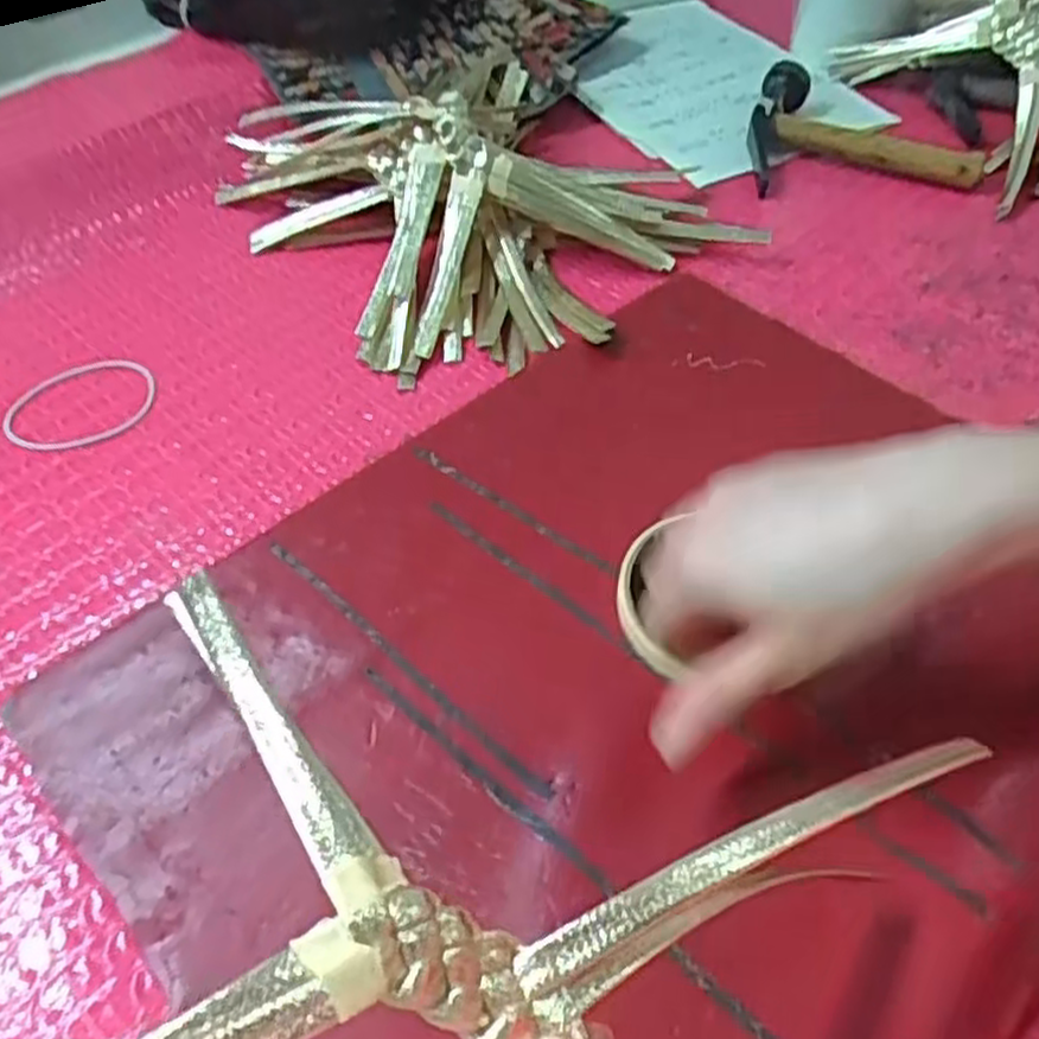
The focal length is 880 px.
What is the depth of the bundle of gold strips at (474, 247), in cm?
52.3
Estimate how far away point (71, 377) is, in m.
0.45
